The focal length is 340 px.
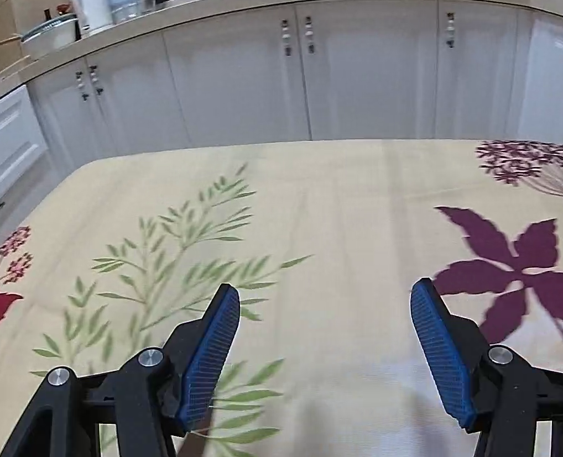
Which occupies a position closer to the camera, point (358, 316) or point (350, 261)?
point (358, 316)

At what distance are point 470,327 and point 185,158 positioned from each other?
348 millimetres

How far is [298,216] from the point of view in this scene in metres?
0.258

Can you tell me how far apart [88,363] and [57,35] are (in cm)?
139.2

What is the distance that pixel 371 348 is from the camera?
0.539ft

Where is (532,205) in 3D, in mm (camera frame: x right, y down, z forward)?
(197, -15, 215)

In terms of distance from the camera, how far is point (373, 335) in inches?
6.69

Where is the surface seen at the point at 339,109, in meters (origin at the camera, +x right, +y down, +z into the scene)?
(0.187, -0.391, 1.059)

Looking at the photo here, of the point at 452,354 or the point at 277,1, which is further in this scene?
the point at 277,1

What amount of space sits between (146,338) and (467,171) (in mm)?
281

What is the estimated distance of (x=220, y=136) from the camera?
1.154 meters

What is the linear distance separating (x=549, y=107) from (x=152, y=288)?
1.155 m

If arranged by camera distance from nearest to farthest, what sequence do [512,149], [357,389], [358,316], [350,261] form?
1. [357,389]
2. [358,316]
3. [350,261]
4. [512,149]

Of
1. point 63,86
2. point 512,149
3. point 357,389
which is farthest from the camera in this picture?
point 63,86

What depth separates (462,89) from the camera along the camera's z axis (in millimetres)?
953

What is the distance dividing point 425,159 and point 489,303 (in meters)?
0.163

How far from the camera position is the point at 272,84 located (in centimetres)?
101.9

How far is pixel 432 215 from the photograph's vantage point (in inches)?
9.09

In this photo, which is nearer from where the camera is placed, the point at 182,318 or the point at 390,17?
the point at 182,318

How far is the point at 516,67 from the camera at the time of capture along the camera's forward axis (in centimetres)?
84.9

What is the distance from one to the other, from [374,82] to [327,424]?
1047 mm

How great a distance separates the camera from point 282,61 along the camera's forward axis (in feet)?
3.163

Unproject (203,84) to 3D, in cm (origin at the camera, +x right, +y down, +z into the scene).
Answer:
(-27.0, -46.9, 103.2)
